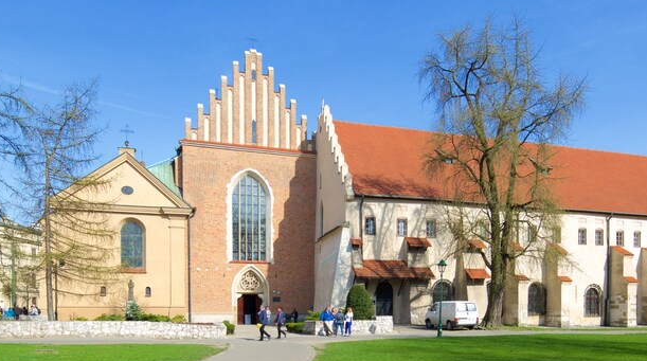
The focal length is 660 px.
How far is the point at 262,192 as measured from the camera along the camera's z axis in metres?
48.1

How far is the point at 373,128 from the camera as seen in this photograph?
1979 inches

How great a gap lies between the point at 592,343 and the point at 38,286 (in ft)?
106

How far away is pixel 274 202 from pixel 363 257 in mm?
9045

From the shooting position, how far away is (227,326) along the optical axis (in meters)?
32.9

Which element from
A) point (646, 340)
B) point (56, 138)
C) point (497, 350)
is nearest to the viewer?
point (497, 350)

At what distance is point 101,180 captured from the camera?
3989 cm

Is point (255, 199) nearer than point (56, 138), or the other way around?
point (56, 138)

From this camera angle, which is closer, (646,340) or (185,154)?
(646,340)

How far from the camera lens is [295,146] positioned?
48785 millimetres

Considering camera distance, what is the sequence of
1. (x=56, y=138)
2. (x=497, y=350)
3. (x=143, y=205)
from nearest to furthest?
(x=497, y=350), (x=56, y=138), (x=143, y=205)

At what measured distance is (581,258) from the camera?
46888mm

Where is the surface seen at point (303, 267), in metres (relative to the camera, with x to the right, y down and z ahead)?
(-1.47, 6.42, 48.06)

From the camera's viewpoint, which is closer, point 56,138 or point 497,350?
point 497,350

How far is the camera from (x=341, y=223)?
41800mm

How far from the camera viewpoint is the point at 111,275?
136 feet

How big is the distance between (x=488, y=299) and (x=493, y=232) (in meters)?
5.42

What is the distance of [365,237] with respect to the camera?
1680 inches

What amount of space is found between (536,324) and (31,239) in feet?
107

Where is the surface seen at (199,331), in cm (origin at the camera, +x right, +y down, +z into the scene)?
(-587, 720, 3099)

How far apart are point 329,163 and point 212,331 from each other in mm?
17509

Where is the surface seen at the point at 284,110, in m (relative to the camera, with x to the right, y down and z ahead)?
(-2.85, -5.09, 48.80)

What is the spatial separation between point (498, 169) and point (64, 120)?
25468mm
